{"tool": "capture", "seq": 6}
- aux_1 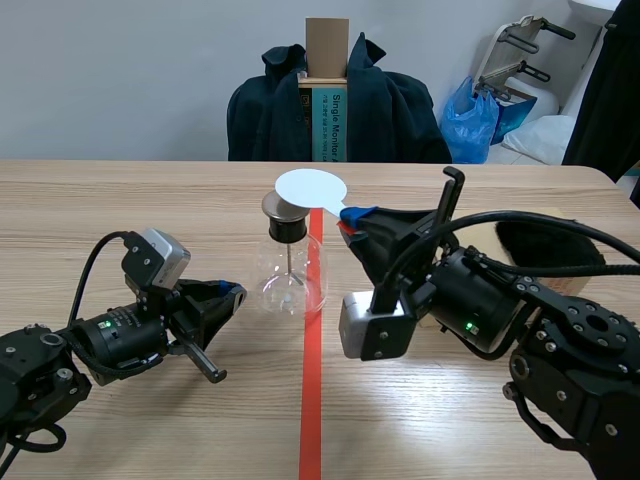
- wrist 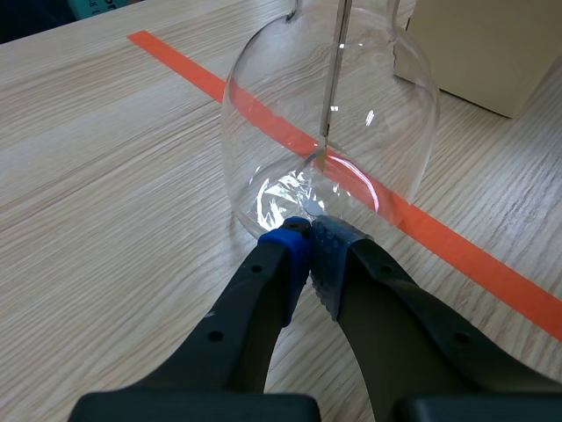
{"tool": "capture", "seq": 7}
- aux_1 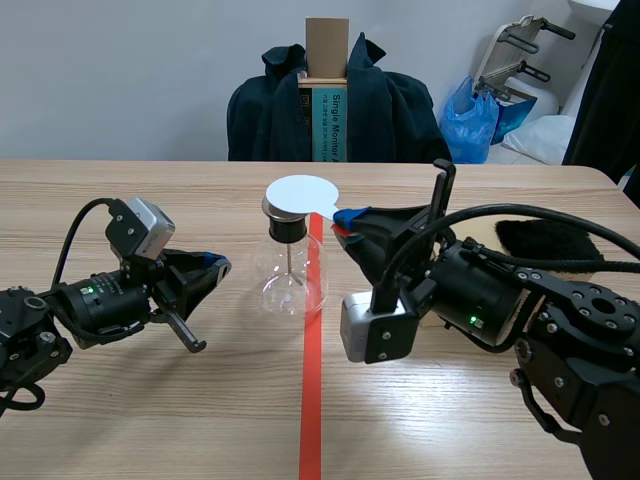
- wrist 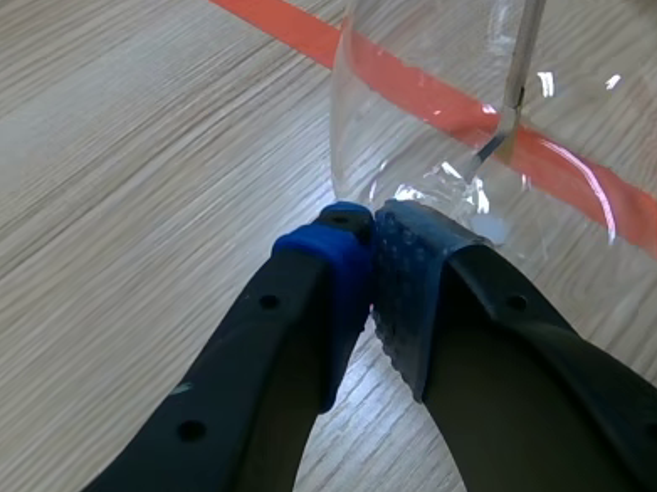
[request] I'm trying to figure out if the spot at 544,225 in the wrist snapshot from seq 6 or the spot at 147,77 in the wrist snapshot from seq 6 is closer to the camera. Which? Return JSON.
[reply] {"answer": "spot at 544,225 in the wrist snapshot from seq 6"}
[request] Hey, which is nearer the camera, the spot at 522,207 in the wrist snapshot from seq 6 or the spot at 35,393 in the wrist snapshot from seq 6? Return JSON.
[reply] {"answer": "spot at 35,393 in the wrist snapshot from seq 6"}
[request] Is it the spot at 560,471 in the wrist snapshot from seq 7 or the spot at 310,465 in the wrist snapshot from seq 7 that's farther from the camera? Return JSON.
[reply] {"answer": "spot at 310,465 in the wrist snapshot from seq 7"}
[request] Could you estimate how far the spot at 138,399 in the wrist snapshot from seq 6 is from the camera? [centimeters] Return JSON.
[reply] {"answer_cm": 4}
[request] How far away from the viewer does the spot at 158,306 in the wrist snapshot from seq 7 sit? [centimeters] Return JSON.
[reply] {"answer_cm": 20}
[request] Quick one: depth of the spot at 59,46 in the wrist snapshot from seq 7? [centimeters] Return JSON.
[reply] {"answer_cm": 27}
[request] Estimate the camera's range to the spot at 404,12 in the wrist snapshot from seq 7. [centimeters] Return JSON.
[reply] {"answer_cm": 14}
